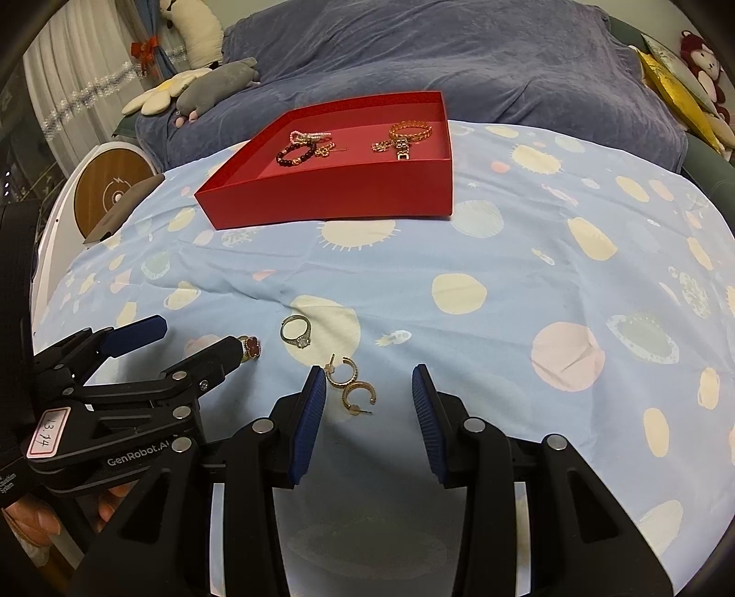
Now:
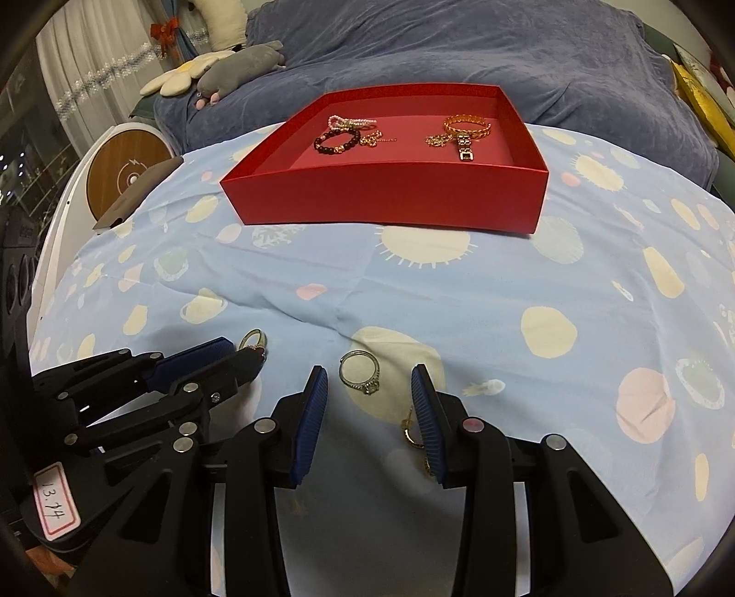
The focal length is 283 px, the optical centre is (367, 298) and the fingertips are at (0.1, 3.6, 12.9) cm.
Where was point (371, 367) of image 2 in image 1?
[304, 327]
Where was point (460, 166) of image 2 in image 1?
[392, 165]
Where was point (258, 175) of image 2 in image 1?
[228, 186]
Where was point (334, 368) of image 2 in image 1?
[277, 329]
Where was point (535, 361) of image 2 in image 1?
[444, 317]
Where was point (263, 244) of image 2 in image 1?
[230, 244]
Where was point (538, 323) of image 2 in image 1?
[448, 287]
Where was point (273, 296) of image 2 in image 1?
[235, 281]
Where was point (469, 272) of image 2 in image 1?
[391, 250]
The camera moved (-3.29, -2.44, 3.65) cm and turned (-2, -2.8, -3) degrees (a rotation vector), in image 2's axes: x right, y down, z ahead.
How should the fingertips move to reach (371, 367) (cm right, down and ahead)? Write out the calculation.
Same point in image 1: (304, 327)
Lens distortion: small
Corrected for the turn = (304, 327) rotated by (2, 2.8, 3) degrees = (317, 314)
Disparity in x = 317 - 371 = -54 px
Pixels from centre = 317 - 367 = -50 px
Depth = (focal length * move right - pixels from centre * move ahead) / disparity = (283 * (-3.29) - (-50) * 3.65) / (-54) = (-931.07 - (-182.5)) / (-54) = -748.57 / (-54) = 13.9 cm
Right of the camera = (x - centre x) * depth / focal length = (371 - 367) * 13.9 / 283 = 0.2 cm
Down from the camera = (y - centre y) * depth / focal length = (367 - 298) * 13.9 / 283 = 3.4 cm
From the fingertips = (right, down, depth) - fingertips = (0.2, 3.4, 13.9) - (0.1, 3.6, 12.9) = (0.1, -0.2, 1.0) cm
Would closing now pinch that exact spot? maybe
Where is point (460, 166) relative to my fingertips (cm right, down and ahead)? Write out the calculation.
Same point in image 1: (392, 165)
Lens distortion: too large to triangulate
Estimated depth: about 14.3 cm
Right of the camera: about 5.3 cm
Down from the camera: about -7.5 cm
From the fingertips = (right, down, depth) - fingertips = (5.3, -7.5, 14.3) - (0.1, 3.6, 12.9) = (5.2, -11.1, 1.4) cm
Would closing now pinch that exact spot? no
